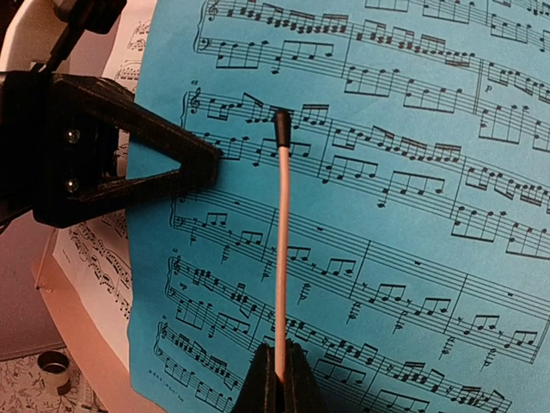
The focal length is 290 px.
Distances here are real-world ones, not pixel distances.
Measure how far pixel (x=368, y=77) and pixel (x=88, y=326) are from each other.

Approx. 23.9 cm.

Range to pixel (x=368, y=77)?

Approx. 9.4 cm.

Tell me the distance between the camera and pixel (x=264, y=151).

Approx. 10.5 cm.

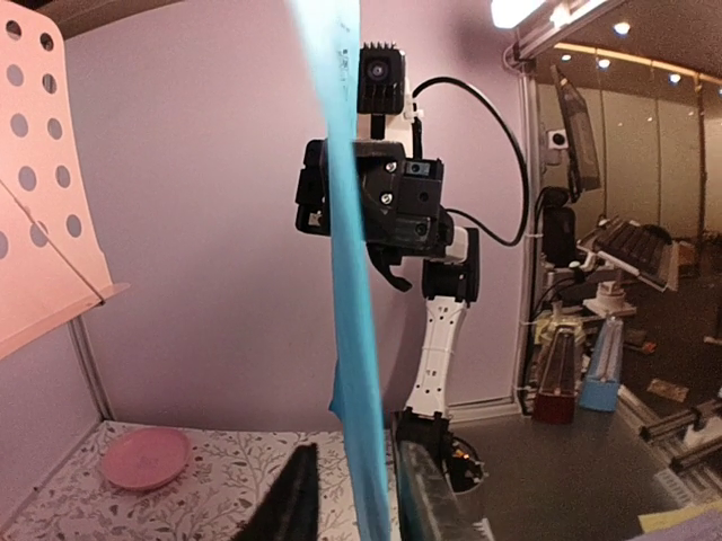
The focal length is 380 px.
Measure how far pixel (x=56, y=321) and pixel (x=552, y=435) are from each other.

Approx. 80.4 cm.

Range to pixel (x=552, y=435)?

Approx. 65.4 cm.

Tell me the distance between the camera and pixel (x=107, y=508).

Approx. 49.7 cm.

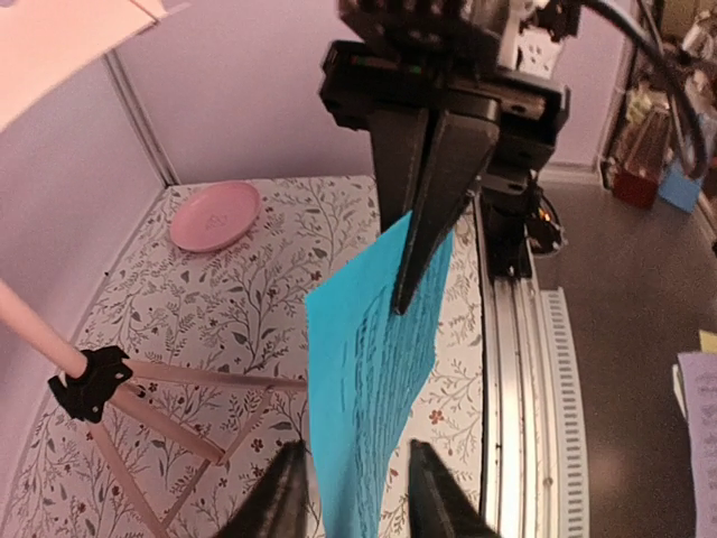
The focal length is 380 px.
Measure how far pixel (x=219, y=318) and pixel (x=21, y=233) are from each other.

Approx. 40.2 cm.

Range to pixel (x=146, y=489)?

Approx. 40.3 cm.

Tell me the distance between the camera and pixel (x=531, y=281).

Approx. 54.4 cm.

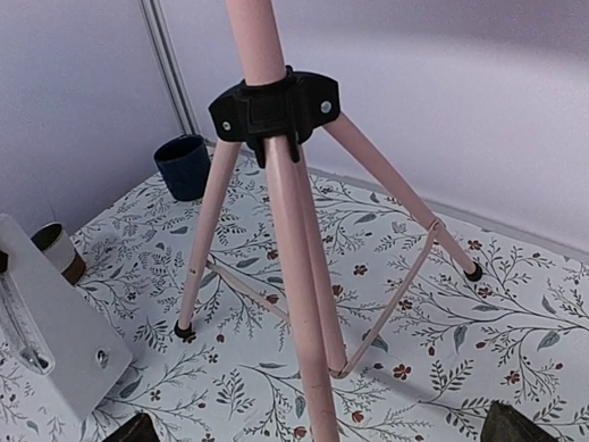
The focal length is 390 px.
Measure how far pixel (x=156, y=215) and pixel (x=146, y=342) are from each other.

Approx. 26.6 cm.

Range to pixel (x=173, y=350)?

Approx. 40.7 cm.

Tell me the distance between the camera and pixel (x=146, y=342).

Approx. 42.2 cm.

